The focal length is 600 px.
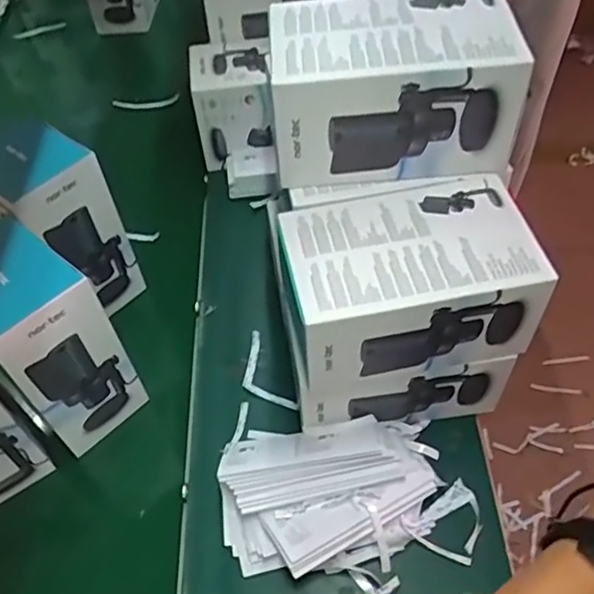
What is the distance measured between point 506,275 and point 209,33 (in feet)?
2.17

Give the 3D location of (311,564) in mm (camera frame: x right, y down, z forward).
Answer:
(15, 274, 586)

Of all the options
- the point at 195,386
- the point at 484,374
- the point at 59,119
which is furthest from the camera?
the point at 59,119

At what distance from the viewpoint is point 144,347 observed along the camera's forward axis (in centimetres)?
96.0

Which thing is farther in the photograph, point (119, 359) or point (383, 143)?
point (119, 359)

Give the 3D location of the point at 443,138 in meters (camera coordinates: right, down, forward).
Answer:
(0.142, -0.150, 0.620)

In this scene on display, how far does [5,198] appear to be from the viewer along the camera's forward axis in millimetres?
682

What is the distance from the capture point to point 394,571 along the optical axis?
0.60 m

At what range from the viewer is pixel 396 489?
0.63 metres

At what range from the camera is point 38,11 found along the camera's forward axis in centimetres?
167.5

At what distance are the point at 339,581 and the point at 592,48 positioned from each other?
247.4 centimetres

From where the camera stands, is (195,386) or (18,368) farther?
(195,386)

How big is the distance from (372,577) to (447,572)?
0.257 ft

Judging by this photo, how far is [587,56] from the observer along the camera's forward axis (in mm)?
2514

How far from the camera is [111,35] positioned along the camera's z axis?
137.4 centimetres

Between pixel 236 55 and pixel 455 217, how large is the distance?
1.700 feet

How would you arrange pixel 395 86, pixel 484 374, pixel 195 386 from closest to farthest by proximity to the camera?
pixel 395 86
pixel 484 374
pixel 195 386

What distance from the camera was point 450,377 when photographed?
65.1 centimetres

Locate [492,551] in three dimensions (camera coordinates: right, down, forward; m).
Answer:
(0.206, 0.269, 0.612)

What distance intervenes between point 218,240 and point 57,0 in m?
1.11

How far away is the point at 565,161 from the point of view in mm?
2258

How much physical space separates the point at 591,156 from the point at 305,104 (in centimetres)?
197.5
